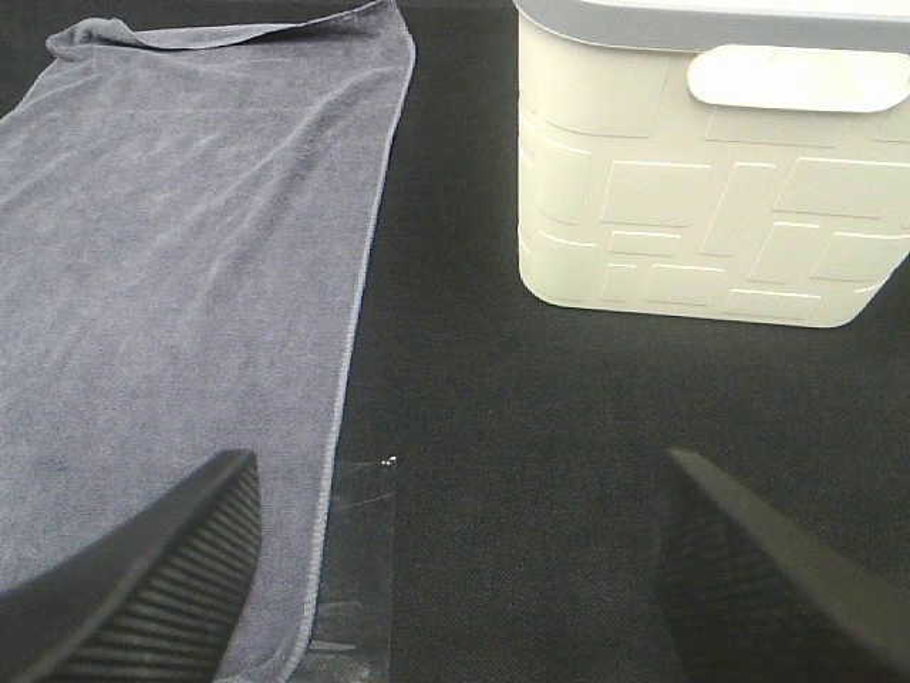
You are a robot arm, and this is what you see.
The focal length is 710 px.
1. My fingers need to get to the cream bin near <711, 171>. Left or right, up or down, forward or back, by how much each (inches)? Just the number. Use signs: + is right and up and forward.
[5, 1, 9]
